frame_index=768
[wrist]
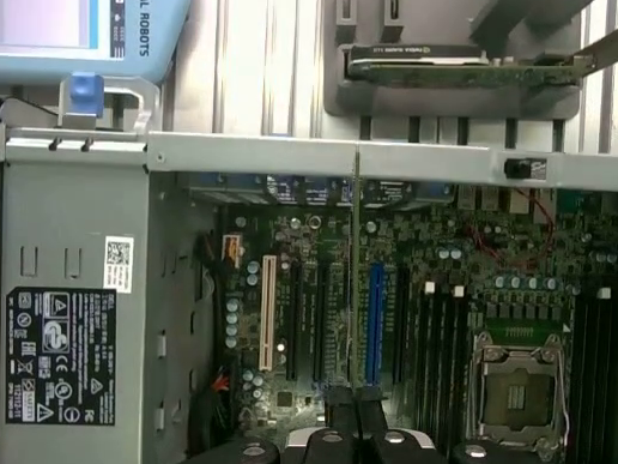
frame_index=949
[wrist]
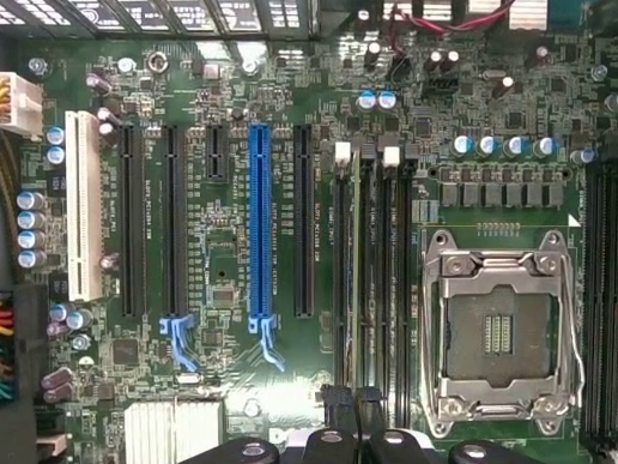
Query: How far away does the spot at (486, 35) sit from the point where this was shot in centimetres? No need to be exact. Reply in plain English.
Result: Around 22 cm.
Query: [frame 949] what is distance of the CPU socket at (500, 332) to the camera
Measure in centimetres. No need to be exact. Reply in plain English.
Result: Roughly 22 cm.
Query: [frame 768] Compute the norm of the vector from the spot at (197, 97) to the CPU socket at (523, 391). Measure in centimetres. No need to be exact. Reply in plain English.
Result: Estimated: 35 cm.
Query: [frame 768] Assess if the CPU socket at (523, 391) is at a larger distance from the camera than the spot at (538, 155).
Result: yep
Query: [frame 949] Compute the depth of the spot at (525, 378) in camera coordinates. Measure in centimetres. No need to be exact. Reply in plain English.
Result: Around 22 cm.
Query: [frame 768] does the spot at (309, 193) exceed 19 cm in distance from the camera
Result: yep
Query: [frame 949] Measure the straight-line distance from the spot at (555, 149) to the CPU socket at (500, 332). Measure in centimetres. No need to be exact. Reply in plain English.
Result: Somewhere around 9 cm.
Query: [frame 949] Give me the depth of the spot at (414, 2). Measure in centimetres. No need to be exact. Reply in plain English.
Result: It's 22 cm away.
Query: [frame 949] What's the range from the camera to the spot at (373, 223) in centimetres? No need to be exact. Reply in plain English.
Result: Maybe 23 cm.
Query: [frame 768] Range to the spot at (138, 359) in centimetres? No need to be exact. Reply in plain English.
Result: Roughly 22 cm from the viewpoint.
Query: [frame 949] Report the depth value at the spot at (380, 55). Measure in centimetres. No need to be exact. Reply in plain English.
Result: Estimated at 23 cm.
